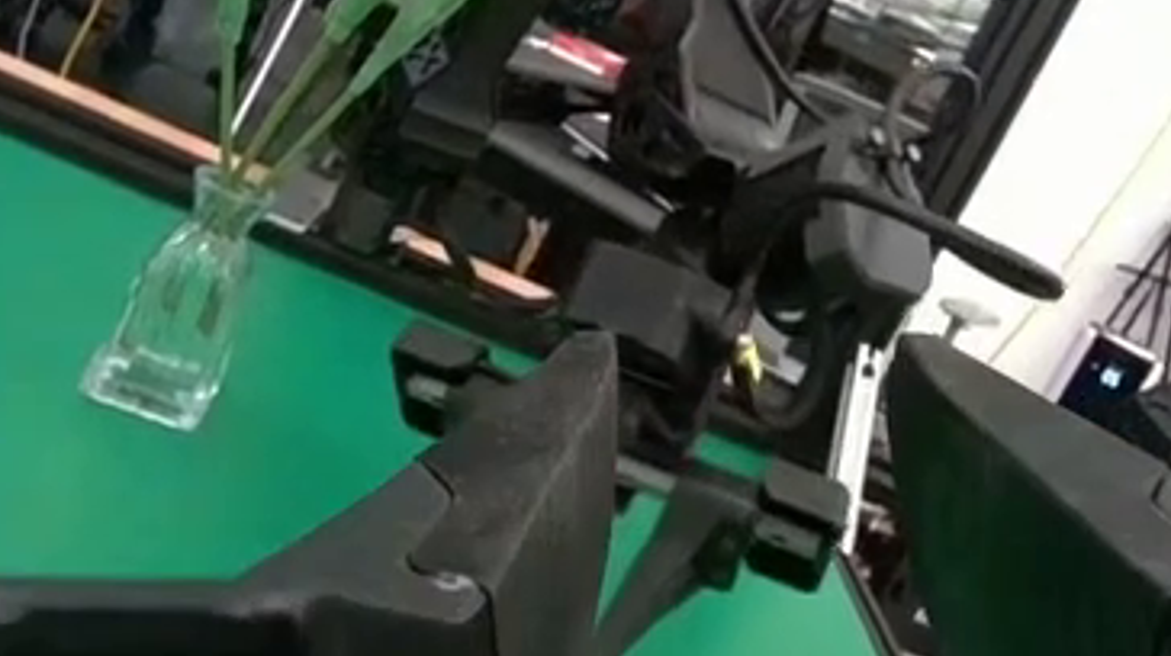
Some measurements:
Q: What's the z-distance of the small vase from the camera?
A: approximately 46.9cm
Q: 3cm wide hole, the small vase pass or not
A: no
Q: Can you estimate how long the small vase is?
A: approximately 11.5cm
